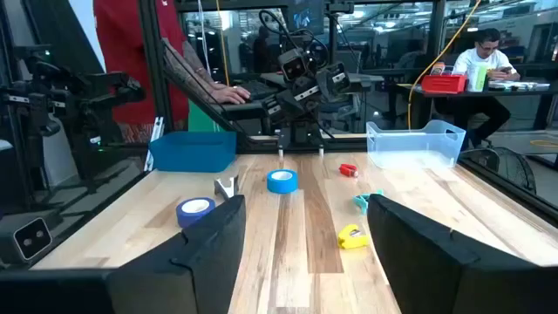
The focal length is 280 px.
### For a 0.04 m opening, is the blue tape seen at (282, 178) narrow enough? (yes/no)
no

